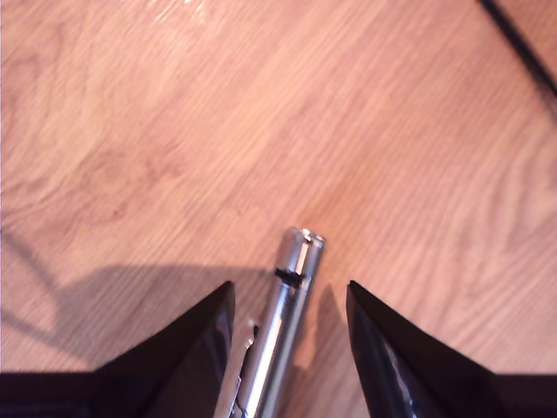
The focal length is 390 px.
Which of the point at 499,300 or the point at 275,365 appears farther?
the point at 499,300

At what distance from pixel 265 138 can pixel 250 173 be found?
0.58 inches

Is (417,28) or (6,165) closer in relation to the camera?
(6,165)

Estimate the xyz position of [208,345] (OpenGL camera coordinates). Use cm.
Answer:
(-1.9, -3.4, -10.0)

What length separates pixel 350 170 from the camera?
15.9 centimetres

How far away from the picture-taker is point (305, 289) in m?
0.15

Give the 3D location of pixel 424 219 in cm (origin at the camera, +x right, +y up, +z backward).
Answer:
(6.0, -0.5, -16.9)

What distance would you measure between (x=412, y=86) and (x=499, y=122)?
0.04 meters

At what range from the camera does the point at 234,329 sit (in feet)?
0.52

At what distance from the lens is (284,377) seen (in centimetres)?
15.9

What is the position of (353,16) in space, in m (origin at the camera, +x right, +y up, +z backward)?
(0.026, 0.073, -0.150)

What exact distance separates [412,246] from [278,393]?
8.2cm

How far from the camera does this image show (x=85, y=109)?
13.5cm

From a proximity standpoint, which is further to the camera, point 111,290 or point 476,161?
point 476,161

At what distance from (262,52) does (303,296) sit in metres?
0.09

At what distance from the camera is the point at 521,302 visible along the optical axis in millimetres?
187

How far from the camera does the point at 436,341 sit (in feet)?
0.30

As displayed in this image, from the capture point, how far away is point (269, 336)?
0.15m

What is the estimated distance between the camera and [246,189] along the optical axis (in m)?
0.15

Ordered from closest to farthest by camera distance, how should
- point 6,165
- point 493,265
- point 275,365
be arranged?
point 6,165 → point 275,365 → point 493,265

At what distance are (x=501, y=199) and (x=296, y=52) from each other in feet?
0.36

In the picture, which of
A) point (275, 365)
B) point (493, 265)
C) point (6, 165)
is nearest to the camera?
point (6, 165)

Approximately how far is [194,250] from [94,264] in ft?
0.12
